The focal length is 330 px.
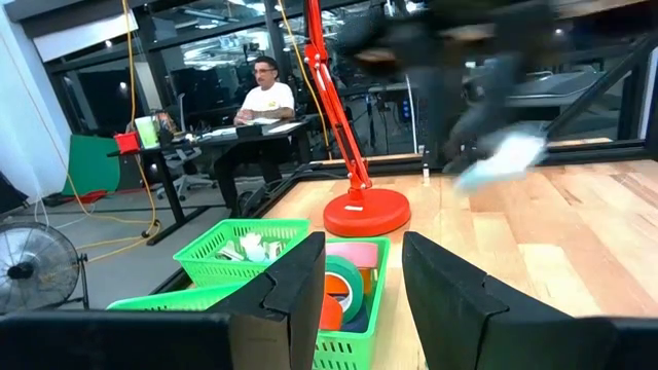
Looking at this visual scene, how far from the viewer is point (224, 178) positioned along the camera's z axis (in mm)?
2416

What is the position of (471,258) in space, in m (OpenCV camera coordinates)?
(0.179, 0.091, 0.425)

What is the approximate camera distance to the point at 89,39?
3127mm

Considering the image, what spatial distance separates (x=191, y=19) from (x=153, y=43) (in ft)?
1.622

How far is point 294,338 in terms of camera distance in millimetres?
68

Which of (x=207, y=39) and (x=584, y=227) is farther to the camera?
(x=207, y=39)

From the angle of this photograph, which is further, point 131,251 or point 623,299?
point 131,251

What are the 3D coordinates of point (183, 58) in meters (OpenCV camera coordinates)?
(-1.633, -1.427, 3.632)

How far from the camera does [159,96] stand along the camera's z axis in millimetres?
3656

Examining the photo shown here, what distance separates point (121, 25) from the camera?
3.106 m

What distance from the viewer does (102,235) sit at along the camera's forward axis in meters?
2.977

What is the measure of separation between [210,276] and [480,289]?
413 mm

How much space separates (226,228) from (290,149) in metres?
1.631

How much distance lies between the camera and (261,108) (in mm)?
2453

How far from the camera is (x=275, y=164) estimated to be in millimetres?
2196

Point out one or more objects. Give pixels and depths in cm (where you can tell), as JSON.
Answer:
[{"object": "green plastic baskets", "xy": [350, 329]}, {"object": "red desk lamp", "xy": [354, 200], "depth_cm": 58.9}]

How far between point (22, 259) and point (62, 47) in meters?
2.588

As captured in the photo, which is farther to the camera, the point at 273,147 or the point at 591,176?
the point at 273,147
